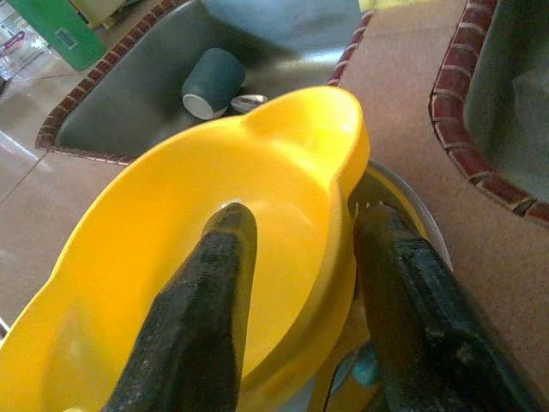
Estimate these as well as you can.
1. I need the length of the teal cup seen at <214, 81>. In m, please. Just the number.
0.113
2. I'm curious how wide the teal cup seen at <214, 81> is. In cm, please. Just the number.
7.3
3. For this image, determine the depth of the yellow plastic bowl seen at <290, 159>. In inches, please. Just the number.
5.8
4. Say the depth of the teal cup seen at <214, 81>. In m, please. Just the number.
0.535
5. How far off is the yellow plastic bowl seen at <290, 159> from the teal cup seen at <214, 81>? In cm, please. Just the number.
43.6
